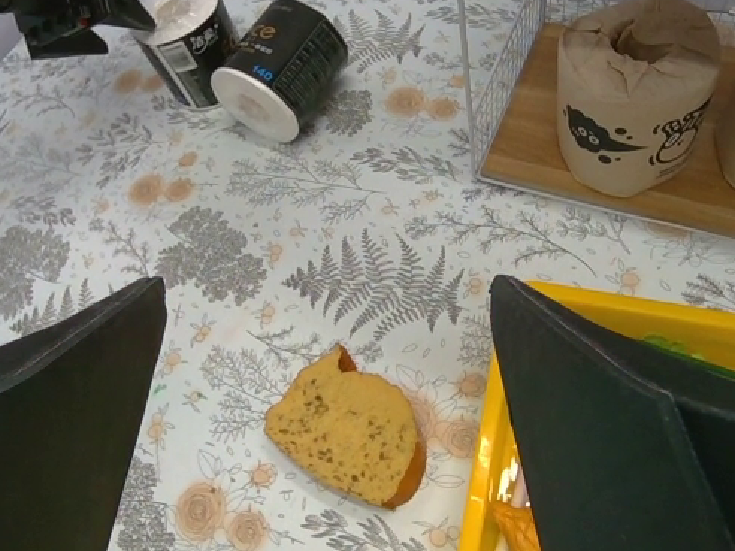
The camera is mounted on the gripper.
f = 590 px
In the camera view, which side of the tan paper towel roll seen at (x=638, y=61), left or right, faces toward the gripper?
A: left
B: right
Answer:
A
If someone wants the gripper to back off from the tan paper towel roll, which way, left or right, should they move it in the camera's view?
A: left
B: right
Answer:
A
